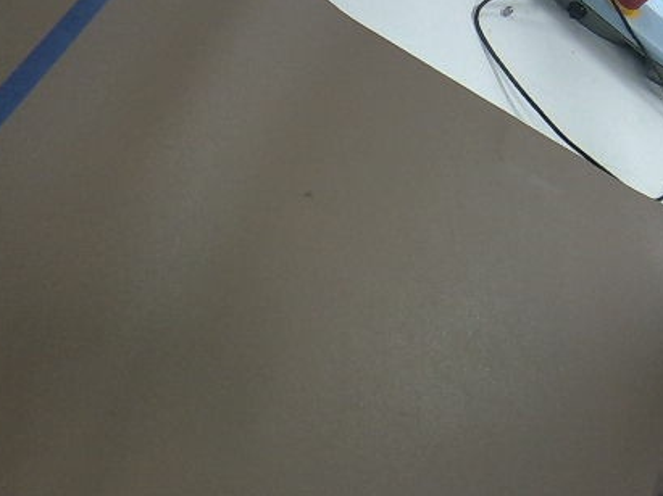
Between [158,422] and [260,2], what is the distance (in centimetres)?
21.3

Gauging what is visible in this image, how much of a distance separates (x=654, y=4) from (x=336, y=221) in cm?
50.9

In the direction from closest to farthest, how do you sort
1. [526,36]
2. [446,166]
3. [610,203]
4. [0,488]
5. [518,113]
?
[0,488] < [446,166] < [610,203] < [518,113] < [526,36]

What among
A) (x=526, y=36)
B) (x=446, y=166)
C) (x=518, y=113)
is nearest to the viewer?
(x=446, y=166)

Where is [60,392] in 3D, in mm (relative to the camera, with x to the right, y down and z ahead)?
(-87, 46, 239)

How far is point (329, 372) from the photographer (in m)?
0.283

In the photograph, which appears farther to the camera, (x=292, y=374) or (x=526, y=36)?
(x=526, y=36)

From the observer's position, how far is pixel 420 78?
0.385 meters

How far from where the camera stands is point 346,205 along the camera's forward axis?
325mm

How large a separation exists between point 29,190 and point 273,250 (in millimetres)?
93

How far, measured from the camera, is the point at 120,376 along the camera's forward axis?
0.817 feet

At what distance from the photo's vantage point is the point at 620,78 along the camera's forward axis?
662 millimetres

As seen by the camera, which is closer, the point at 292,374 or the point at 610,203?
the point at 292,374

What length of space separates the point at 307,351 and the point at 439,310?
0.220ft

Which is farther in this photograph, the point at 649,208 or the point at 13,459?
the point at 649,208

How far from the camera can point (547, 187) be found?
38.6 cm

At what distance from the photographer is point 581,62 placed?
0.649 metres

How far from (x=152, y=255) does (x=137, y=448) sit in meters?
0.071

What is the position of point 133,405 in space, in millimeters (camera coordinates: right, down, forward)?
(-66, 52, 246)

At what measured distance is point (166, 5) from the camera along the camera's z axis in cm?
33.7

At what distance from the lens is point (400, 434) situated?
283mm

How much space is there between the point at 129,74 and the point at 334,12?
12.1 centimetres

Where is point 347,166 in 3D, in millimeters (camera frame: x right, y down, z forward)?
(7, -36, 336)
